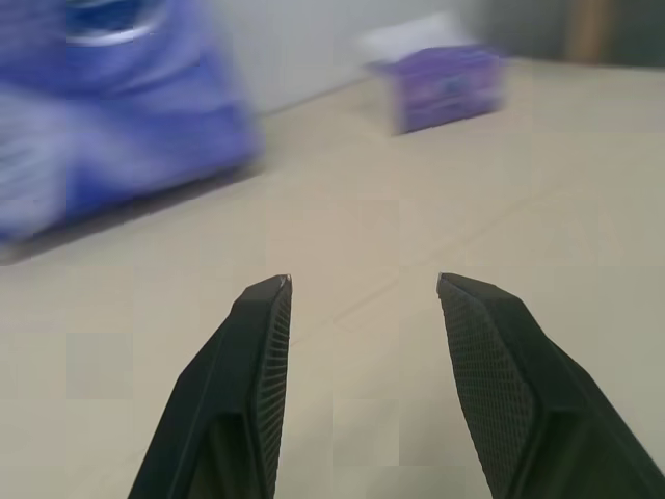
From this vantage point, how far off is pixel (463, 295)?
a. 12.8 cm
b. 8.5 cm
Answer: b
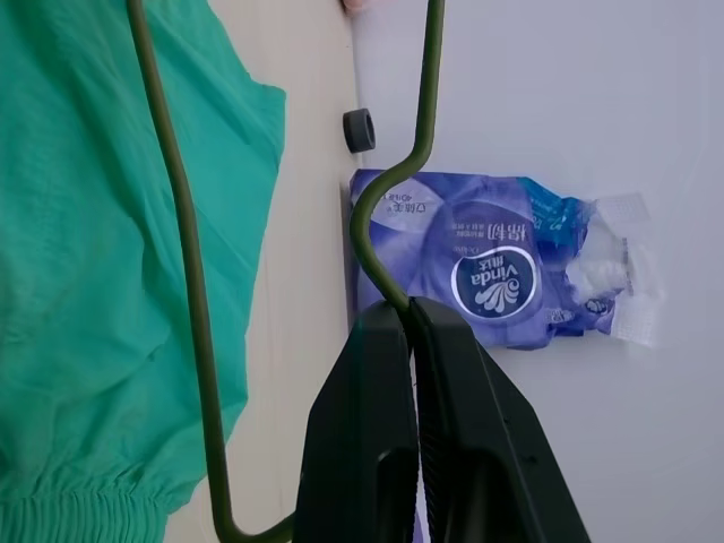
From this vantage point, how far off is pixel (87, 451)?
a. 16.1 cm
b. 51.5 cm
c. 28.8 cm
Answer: a
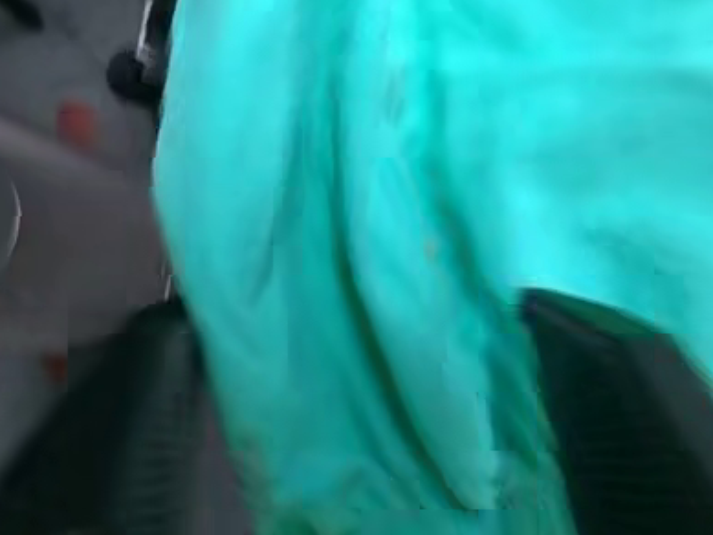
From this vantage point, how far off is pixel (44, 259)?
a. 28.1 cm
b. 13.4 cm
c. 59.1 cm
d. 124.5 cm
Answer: a
